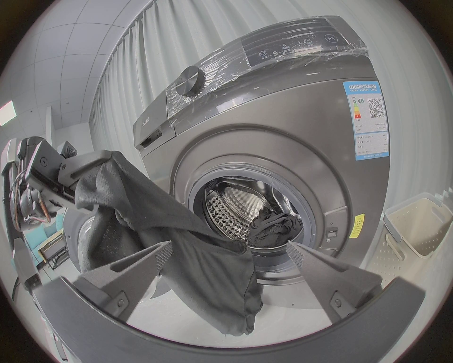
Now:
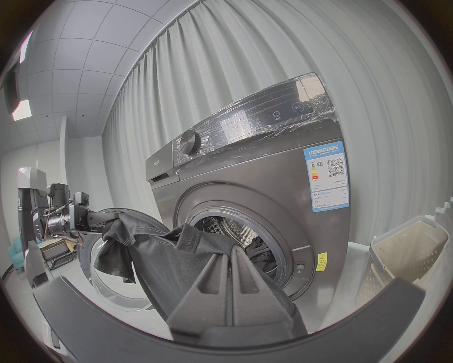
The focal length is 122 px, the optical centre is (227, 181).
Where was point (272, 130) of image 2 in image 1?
[305, 55]
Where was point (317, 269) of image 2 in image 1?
[351, 236]
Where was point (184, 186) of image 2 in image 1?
[182, 141]
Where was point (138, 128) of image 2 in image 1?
[126, 104]
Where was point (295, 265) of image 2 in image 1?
[326, 233]
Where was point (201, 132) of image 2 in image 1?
[206, 67]
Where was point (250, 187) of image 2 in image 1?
[276, 130]
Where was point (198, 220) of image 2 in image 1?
[201, 187]
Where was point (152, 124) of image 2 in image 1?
[140, 97]
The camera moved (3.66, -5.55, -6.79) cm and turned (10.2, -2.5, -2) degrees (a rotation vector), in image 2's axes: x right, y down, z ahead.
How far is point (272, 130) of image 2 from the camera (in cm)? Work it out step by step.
Same point in image 1: (305, 55)
Lens distortion: too large to triangulate
Estimated depth ≈ 18.4 cm
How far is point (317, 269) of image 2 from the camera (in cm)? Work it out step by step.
Same point in image 1: (351, 236)
Lens distortion: too large to triangulate
Estimated depth ≈ 19.1 cm
